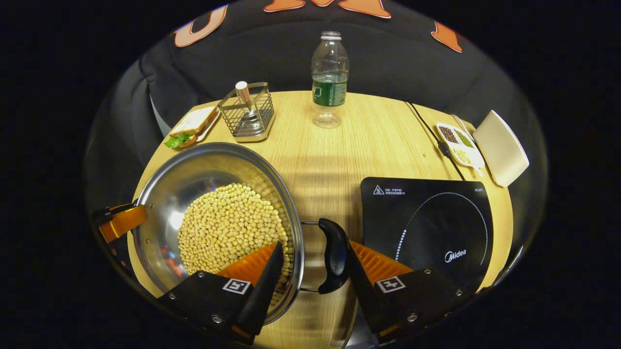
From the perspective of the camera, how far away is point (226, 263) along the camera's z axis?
0.406 feet

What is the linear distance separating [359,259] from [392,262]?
0.026m

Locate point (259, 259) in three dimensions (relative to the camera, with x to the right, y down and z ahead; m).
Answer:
(-0.040, 0.071, 0.101)

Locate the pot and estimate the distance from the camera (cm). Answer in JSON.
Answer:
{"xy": [194, 174], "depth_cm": 17.7}

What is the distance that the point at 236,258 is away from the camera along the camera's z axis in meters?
0.129

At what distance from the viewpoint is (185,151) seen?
0.514ft

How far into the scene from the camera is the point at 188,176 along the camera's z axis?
17.4 centimetres

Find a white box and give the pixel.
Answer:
[499,148]

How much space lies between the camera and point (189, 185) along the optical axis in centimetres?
17.8

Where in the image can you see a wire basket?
[247, 114]

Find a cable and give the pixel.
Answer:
(432, 131)

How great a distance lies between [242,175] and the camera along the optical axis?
0.581ft

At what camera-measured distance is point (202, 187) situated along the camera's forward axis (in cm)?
18.5

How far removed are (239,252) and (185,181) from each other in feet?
0.468

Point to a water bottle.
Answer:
[329,80]

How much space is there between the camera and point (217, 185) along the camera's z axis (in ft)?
0.612

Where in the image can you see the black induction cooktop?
(427, 228)

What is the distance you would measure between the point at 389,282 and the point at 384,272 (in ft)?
0.056

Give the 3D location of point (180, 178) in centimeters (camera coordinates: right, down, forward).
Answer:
(-19.0, 0.0, 16.7)
